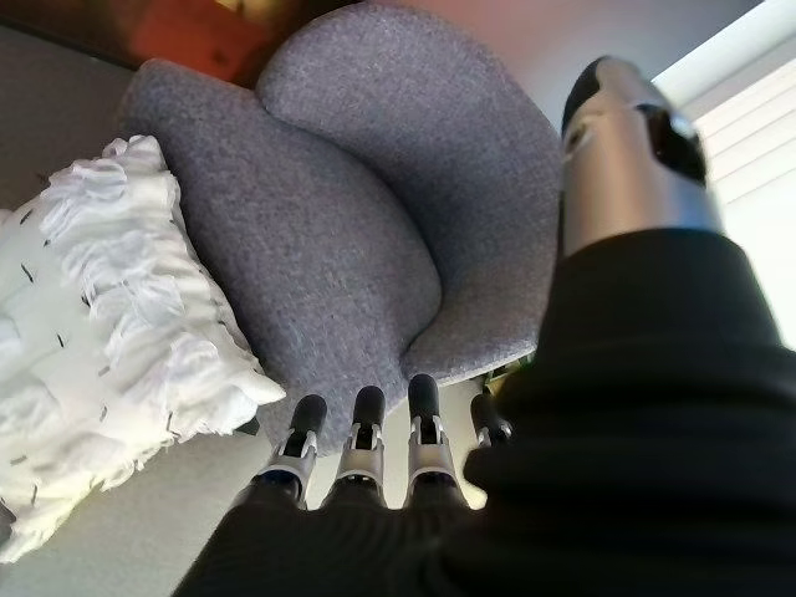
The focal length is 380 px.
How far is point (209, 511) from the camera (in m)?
0.656
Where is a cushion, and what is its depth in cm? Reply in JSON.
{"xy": [100, 322], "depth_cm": 39.0}
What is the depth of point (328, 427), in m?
0.477
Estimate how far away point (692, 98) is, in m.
1.170
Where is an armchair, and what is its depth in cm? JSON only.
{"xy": [373, 212], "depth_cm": 76.8}
